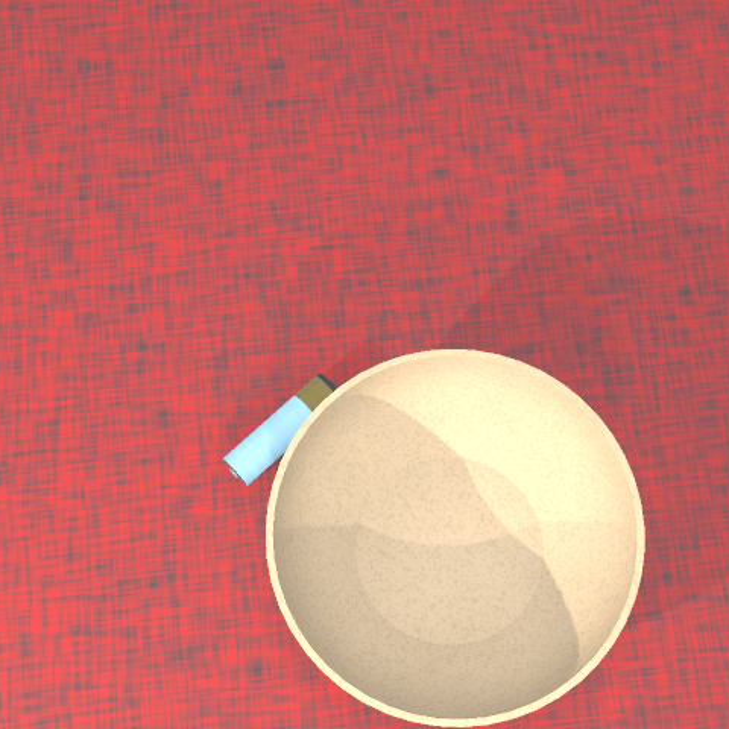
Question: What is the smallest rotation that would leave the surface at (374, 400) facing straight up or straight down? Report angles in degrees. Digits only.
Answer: 66

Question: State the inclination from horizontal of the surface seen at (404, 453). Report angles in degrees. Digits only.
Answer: 34

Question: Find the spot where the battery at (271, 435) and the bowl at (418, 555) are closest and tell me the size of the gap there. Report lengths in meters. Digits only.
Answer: 0.023

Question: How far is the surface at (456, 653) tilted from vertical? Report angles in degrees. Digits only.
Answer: 56

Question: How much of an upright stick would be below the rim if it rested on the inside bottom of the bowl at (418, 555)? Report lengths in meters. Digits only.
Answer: 0.058

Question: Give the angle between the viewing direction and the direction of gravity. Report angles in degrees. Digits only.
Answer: 17

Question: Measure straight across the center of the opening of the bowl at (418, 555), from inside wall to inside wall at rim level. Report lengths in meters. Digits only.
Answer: 0.163

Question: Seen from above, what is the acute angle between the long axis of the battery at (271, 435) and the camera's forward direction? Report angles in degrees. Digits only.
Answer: 51

